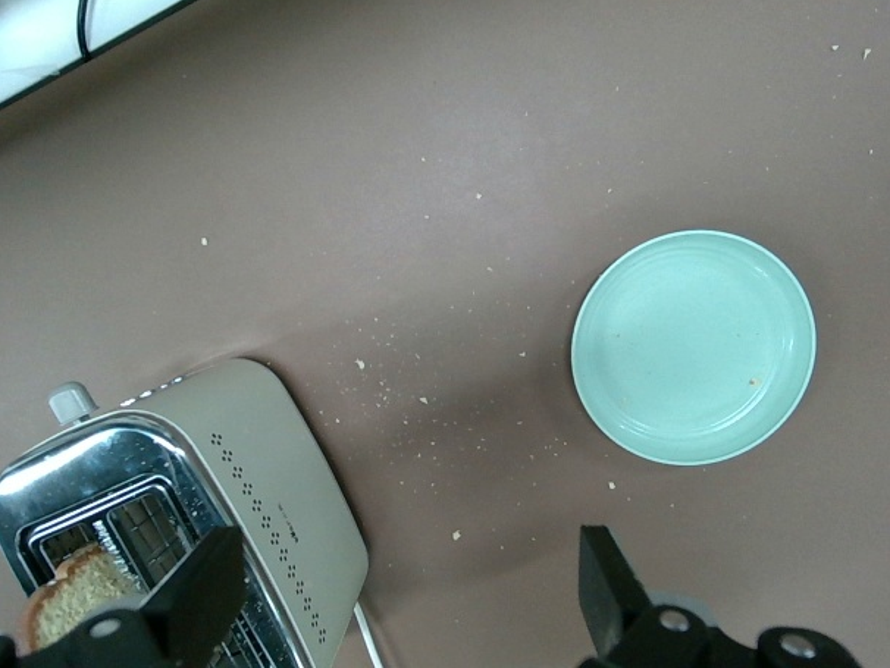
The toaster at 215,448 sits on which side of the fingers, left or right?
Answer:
The toaster at 215,448? left.
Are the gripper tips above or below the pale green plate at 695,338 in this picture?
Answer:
The gripper tips appear below the pale green plate at 695,338 in the picture.
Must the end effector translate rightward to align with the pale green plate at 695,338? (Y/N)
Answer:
Y
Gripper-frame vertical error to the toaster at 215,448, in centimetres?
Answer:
Move the gripper 3.8 centimetres down.
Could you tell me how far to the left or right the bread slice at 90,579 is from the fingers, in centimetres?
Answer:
Close to 21.6 centimetres left.
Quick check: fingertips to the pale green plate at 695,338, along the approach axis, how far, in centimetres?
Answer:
Still 32.2 centimetres.
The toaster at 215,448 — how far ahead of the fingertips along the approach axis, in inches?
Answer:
It's 8.0 inches.
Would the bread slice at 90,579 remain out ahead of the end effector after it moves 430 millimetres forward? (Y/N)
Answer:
N
